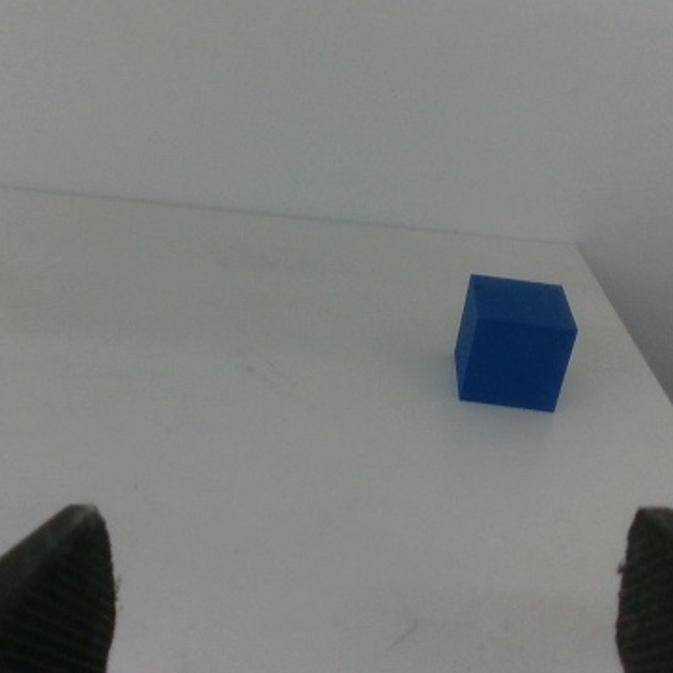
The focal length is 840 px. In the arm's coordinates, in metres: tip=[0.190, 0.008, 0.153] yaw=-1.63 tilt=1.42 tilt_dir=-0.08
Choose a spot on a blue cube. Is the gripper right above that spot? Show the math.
Blue cube: pixel (515, 341)
Going straight down, the gripper lands: below the picture
Offset right in the picture ~ 0.104 m
Offset up in the picture ~ 0.288 m
Picture right, in the arm's axes = (cos(yaw), sin(yaw)) = (cos(-1.63), sin(-1.63)) = (-0.059, -0.998)
Picture up, in the arm's axes = (-sin(yaw), cos(yaw)) = (0.998, -0.059)
Move = offset right * picture right + offset up * picture up = 0.104 * (-0.059, -0.998) + 0.288 * (0.998, -0.059) = (0.281, -0.121) m
New position = tip + move = (0.190, 0.008) + (0.281, -0.121) = (0.471, -0.113) m
Length of the move = sqrt(0.281**2 + (-0.121)**2) = 0.306 m
Lined up (within 0.02 m)? 0.306 >= 0.02, so no
